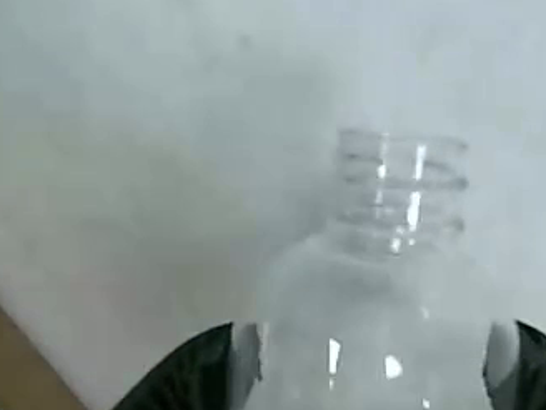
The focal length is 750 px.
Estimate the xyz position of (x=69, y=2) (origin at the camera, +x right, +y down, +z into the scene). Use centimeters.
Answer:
(-3.4, -3.4, 13.7)

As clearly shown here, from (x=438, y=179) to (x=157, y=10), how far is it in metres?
0.057

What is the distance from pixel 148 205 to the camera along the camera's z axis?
14.9 cm

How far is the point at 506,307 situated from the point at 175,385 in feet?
0.226

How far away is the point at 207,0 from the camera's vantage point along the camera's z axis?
0.437 feet

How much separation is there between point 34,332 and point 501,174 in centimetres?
10.1

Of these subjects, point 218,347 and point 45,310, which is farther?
point 45,310

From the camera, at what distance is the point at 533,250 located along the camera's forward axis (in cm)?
14.0

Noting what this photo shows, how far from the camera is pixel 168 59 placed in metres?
0.138

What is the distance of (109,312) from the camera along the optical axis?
160 millimetres

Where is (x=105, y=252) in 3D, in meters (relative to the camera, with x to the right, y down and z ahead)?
(-0.033, 0.010, 0.155)

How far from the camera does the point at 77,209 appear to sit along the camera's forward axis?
0.498 feet

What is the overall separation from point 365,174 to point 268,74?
0.082 ft

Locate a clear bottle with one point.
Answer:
(388,250)

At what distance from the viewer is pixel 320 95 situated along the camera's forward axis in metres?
0.136

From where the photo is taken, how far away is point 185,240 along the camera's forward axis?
0.495 ft
